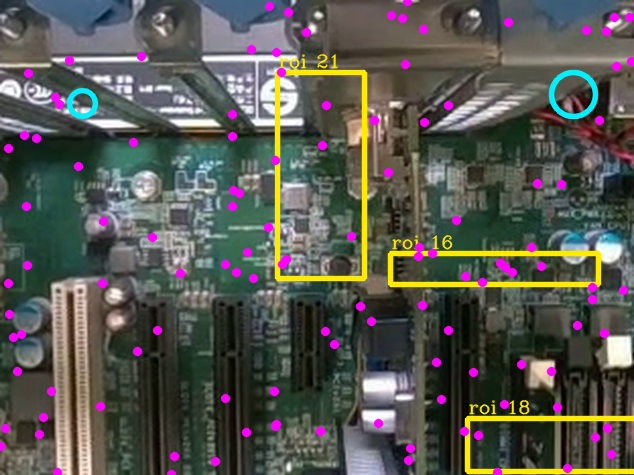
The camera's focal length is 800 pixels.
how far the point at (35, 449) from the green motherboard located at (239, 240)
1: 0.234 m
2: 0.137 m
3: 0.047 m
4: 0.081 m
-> 4
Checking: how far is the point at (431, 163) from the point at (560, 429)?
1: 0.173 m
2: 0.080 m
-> 2
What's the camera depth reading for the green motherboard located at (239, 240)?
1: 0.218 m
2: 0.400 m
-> 1
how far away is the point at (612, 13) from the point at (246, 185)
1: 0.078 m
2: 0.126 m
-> 2
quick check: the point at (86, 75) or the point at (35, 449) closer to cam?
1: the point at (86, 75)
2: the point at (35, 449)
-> 1
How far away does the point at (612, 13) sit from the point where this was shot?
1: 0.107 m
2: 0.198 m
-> 1
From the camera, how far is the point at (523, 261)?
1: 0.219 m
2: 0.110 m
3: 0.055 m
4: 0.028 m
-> 1
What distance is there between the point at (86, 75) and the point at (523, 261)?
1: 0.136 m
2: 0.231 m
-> 1
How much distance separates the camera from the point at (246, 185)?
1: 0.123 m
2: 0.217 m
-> 2
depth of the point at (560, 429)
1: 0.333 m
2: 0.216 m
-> 2
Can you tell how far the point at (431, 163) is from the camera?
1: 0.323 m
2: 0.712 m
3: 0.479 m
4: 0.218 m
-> 4
